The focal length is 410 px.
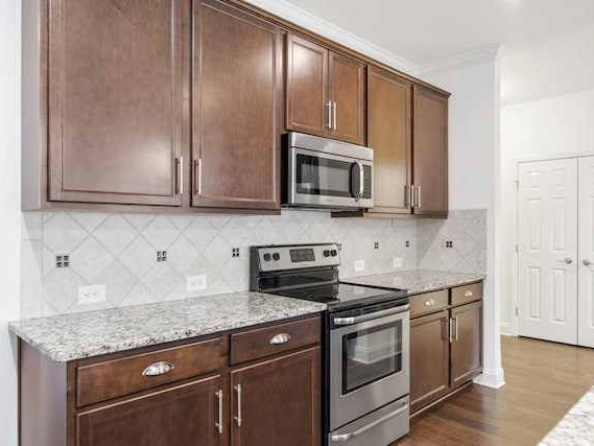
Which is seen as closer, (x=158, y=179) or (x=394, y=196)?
(x=158, y=179)

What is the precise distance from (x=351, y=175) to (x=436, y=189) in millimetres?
1257

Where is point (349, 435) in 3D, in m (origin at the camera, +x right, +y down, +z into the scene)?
(0.28, 1.12, 2.20)

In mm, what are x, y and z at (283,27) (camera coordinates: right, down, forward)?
(-79, -1124, 2385)

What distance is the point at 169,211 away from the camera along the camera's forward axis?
1922 millimetres

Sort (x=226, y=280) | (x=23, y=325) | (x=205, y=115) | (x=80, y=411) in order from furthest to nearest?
(x=226, y=280) > (x=205, y=115) > (x=23, y=325) > (x=80, y=411)

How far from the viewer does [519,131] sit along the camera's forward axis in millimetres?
5020

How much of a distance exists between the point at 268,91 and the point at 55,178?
1196mm

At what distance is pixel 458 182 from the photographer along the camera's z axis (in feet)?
12.2

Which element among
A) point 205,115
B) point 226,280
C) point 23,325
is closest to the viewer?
point 23,325

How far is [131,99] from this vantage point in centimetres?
176

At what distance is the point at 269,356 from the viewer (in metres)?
1.91

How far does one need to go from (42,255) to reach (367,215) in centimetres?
204

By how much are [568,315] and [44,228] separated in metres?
5.08

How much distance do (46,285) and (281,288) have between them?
130 centimetres

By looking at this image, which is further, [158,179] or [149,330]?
[158,179]

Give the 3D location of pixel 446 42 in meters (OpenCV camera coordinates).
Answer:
(1.20, -1.45, 3.36)

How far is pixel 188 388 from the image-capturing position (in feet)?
5.28

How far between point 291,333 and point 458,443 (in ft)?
4.62

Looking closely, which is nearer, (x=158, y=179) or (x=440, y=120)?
(x=158, y=179)

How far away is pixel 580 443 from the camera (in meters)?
0.73

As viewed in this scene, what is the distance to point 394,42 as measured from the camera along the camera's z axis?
133 inches

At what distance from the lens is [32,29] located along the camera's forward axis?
5.28 feet
